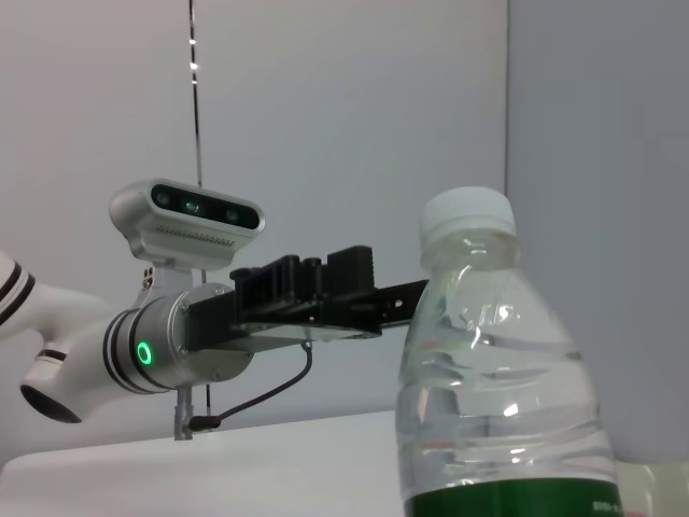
Question: Depth comparison between point x=637, y=352 and point x=200, y=65: which is farther? Answer in JSON.
Answer: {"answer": "point x=200, y=65"}

Question: Depth comparison between point x=273, y=488 and point x=248, y=148: which is farther? Answer in JSON.
Answer: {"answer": "point x=248, y=148"}

Question: Depth comparison between point x=545, y=253 and point x=360, y=498: which is farther? Answer in JSON.
Answer: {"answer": "point x=545, y=253"}

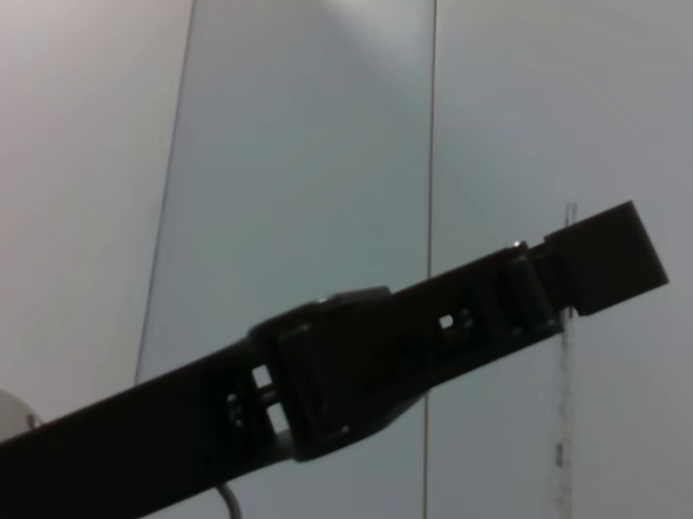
Question: Depth comparison between point x=547, y=59 and point x=9, y=162: which is farther? Answer in JSON.
Answer: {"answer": "point x=9, y=162"}

Question: Depth comparison between point x=265, y=226 and point x=174, y=145: which is farther? Answer in JSON.
Answer: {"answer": "point x=174, y=145"}

Question: Depth comparison between point x=405, y=100 and point x=226, y=204: which is farther? Answer in JSON.
Answer: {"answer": "point x=226, y=204"}

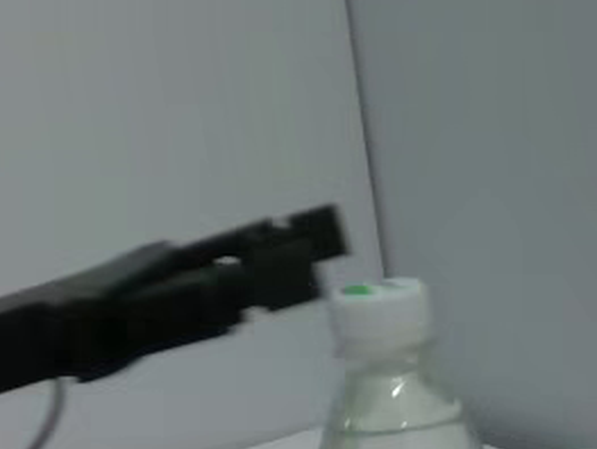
Question: Depth comparison between point x=3, y=447 and point x=44, y=366: which is farther? Answer in JSON.
Answer: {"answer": "point x=3, y=447"}

Question: Depth comparison between point x=116, y=339 and point x=471, y=80: which is farther? Answer in JSON.
Answer: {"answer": "point x=471, y=80"}

